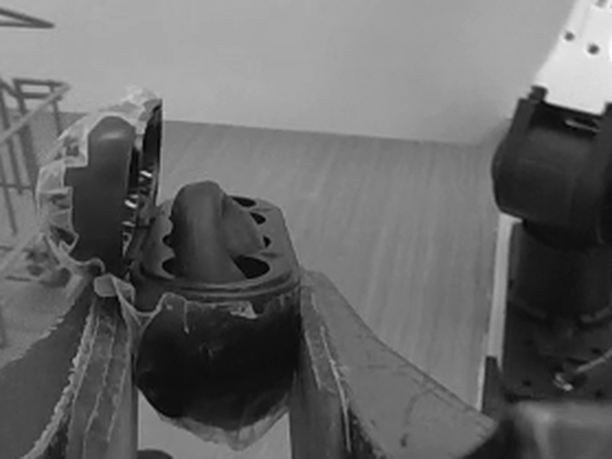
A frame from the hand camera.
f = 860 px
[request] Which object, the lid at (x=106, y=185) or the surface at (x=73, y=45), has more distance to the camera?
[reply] the surface at (x=73, y=45)
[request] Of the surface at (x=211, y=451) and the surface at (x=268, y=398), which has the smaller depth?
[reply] the surface at (x=268, y=398)
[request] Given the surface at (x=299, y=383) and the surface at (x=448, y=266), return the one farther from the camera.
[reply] the surface at (x=448, y=266)
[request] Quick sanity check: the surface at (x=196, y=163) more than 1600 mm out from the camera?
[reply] no
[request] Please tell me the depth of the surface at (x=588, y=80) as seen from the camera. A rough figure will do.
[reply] about 502 mm
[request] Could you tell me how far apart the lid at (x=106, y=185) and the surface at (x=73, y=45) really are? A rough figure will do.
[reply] about 840 mm
